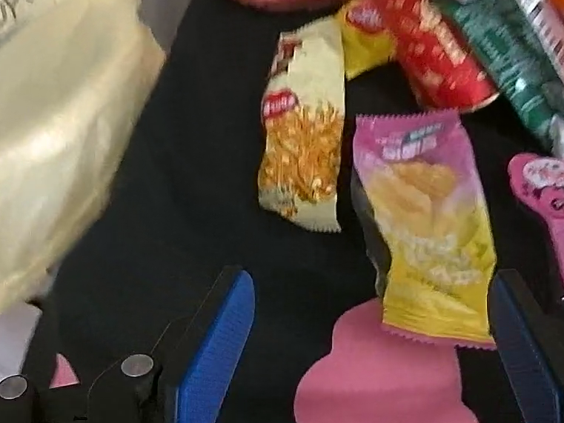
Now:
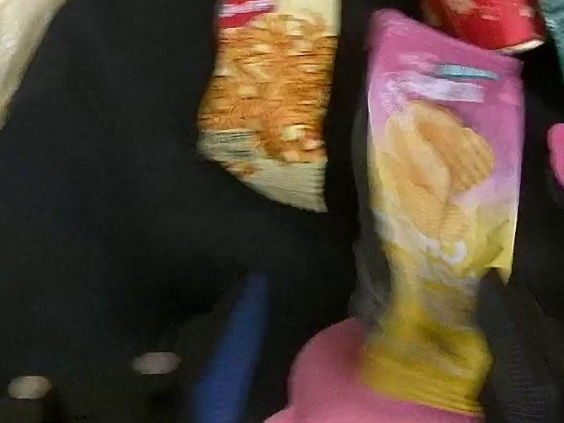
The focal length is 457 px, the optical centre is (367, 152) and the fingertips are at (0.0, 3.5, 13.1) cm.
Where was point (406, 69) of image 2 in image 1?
[381, 146]
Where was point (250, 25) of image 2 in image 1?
[284, 116]
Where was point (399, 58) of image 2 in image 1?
[374, 141]
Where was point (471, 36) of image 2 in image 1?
[446, 100]
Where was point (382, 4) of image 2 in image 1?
[376, 89]
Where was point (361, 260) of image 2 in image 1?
[374, 260]
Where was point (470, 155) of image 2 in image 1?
[440, 181]
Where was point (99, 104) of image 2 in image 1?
[184, 180]
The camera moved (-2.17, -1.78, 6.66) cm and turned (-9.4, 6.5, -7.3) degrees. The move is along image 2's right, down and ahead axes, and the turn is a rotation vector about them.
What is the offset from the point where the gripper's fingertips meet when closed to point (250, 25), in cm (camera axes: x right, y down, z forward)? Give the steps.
Match in image 1: (284, 116)
Lens distortion: too large to triangulate
Depth ≈ 14.3 cm
Right of the camera ≈ -3.8 cm
Down from the camera ≈ -4.2 cm
Offset = (right, down, depth) - fingertips = (-3.8, -4.2, 14.3) - (0.0, 3.5, 13.1) = (-3.8, -7.7, 1.2) cm
Between the fingers? no
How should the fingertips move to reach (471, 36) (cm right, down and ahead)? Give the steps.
Match in image 1: (446, 100)
Lens distortion: small
Corrected for the turn = (446, 100) rotated by (9.4, -6.5, 7.3) degrees = (406, 31)
Shift in x = 406 - 471 = -65 px
Pixels from centre = 406 - 367 = 39 px
Depth = (focal length · move right - pixels from centre · move ahead) / shift = (457 · (-2.17) - 39 · 6.66) / (-65) = (-991.69 - 259.74) / (-65) = -1251.43 / (-65) = 19.3 cm
Right of the camera ≈ 4.6 cm
Down from the camera ≈ -5.1 cm
Offset = (right, down, depth) - fingertips = (4.6, -5.1, 19.3) - (0.0, 3.5, 13.1) = (4.6, -8.6, 6.2) cm
Between the fingers? no
